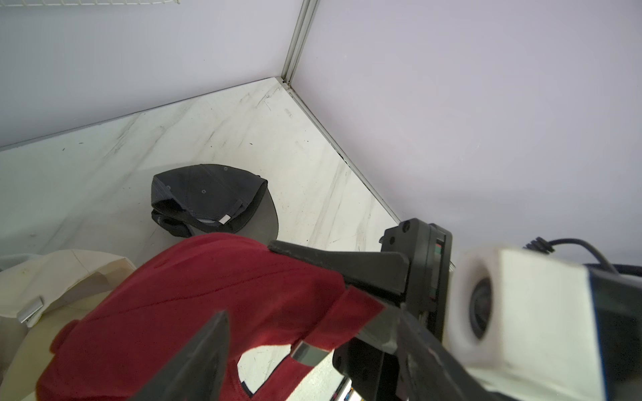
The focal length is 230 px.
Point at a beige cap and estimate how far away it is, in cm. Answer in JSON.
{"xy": [51, 294], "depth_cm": 25.7}
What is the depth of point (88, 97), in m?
0.447
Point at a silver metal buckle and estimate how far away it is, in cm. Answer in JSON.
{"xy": [309, 353], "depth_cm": 12.2}
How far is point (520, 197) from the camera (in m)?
0.535
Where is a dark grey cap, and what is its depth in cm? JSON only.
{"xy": [209, 197], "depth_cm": 48.0}
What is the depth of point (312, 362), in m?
0.127
